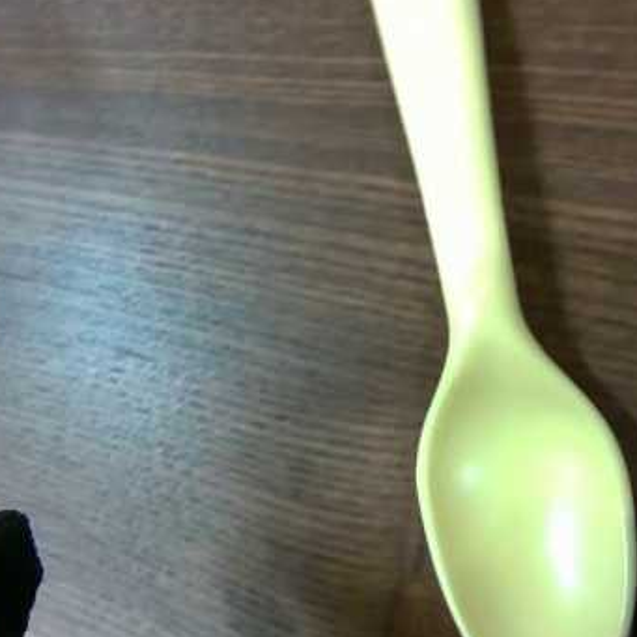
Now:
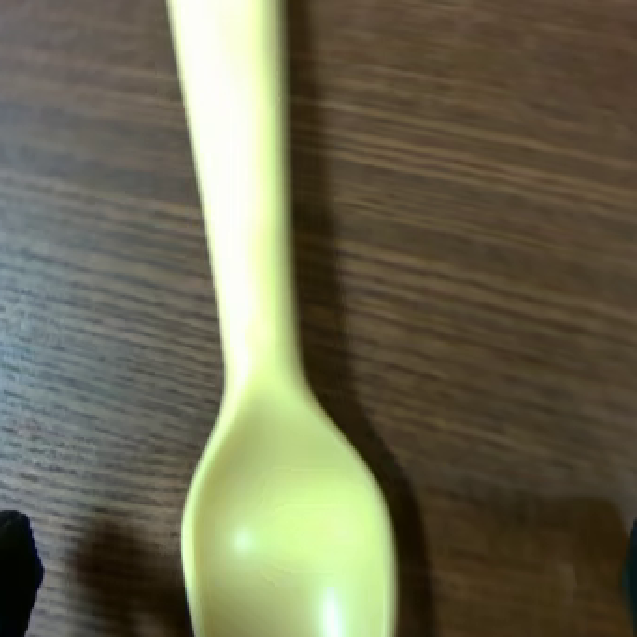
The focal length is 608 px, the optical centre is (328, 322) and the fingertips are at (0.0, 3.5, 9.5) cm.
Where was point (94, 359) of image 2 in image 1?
[312, 321]
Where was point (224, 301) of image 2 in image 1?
[440, 251]
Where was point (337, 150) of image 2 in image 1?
[537, 112]
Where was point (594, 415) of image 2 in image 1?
out of view
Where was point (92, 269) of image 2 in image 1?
[307, 240]
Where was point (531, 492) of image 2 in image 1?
out of view
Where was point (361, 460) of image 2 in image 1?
[588, 401]
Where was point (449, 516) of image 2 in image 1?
out of view
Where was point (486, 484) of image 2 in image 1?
out of view
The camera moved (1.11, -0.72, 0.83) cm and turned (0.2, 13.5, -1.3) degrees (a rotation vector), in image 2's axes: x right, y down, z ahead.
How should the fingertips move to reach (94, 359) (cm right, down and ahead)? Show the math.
Match in image 1: (312, 321)
Lens distortion: small
Corrected for the turn = (312, 321) rotated by (-0.2, -13.5, 1.3) degrees = (165, 321)
Parallax in x = 165 - 94 = 71 px
Pixels from centre = 165 - 328 = -163 px
Depth = (focal length · move right - pixels from centre · move ahead) / parallax = (608 · 1.11 - (-163) · 0.83) / 71 = (674.88 - (-135.29)) / 71 = 810.17 / 71 = 11.4 cm
Right of the camera = (x - centre x) · depth / focal length = (94 - 328) · 11.4 / 608 = -4.4 cm
Down from the camera = (y - centre y) · depth / focal length = (359 - 322) · 11.4 / 608 = 0.7 cm
From the fingertips = (right, down, depth) - fingertips = (-4.4, 0.7, 11.4) - (0.0, 3.5, 9.5) = (-4.4, -2.8, 1.9) cm
Between the fingers? no
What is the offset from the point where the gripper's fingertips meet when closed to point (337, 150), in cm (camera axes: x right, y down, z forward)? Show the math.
Match in image 1: (537, 112)
Lens distortion: small
Corrected for the turn = (537, 112) rotated by (-0.2, -13.5, 1.3) degrees = (390, 128)
Parallax in x = 390 - 337 = 53 px
Pixels from centre = 390 - 328 = 62 px
Depth = (focal length · move right - pixels from centre · move ahead) / parallax = (608 · 1.11 - 62 · 0.83) / 53 = (674.88 - 51.46) / 53 = 623.42 / 53 = 11.8 cm
Right of the camera = (x - centre x) · depth / focal length = (337 - 328) · 11.8 / 608 = 0.2 cm
Down from the camera = (y - centre y) · depth / focal length = (150 - 322) · 11.8 / 608 = -3.3 cm
From the fingertips = (right, down, depth) - fingertips = (0.2, -3.3, 11.8) - (0.0, 3.5, 9.5) = (0.2, -6.8, 2.3) cm
Between the fingers? no
